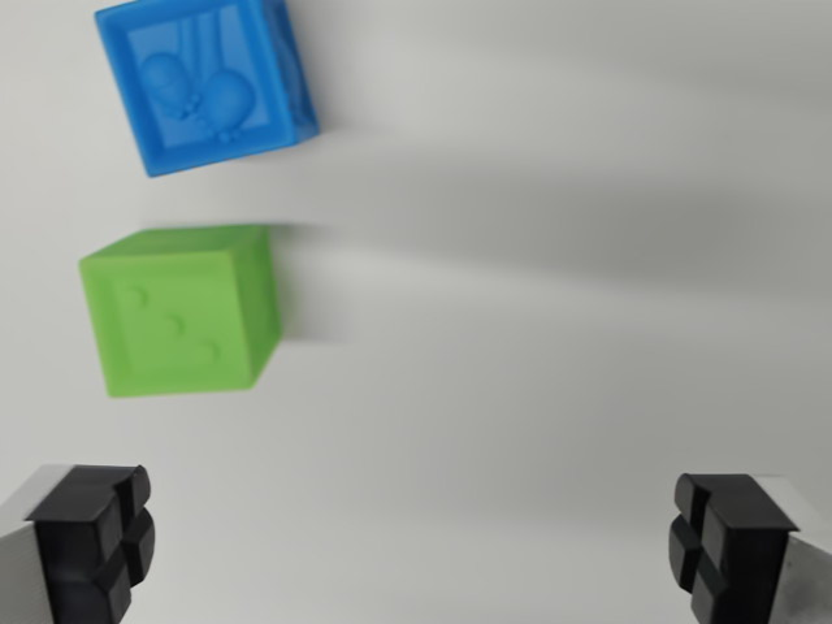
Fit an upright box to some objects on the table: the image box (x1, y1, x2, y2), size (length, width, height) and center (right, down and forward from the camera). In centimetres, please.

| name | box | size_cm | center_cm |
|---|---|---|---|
| green block | [81, 226, 281, 396] | [5.6, 5.5, 5.2] | [-8.8, -0.4, 26.4] |

